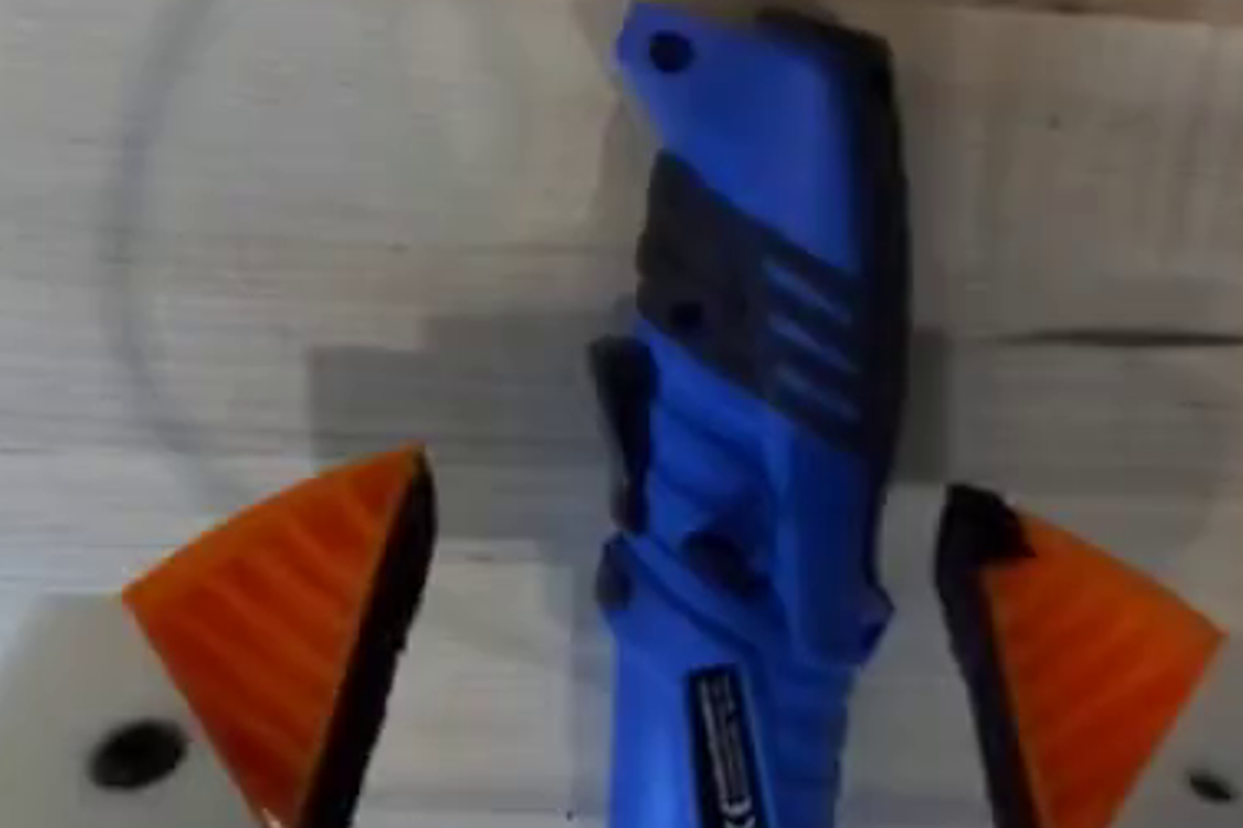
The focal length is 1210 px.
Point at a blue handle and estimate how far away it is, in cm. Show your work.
Position in the image: (743, 562)
Opposite edges: (614, 508), (881, 508)
Size in the image = 881 - 614 = 267 px
Actual size: about 4.7 cm
Distance from the camera = focal length * actual size / size in the image = 1210 * 4.7 / 267 = 21.3 cm
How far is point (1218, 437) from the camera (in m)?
0.245
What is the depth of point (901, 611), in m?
0.259
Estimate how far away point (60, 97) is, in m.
0.212
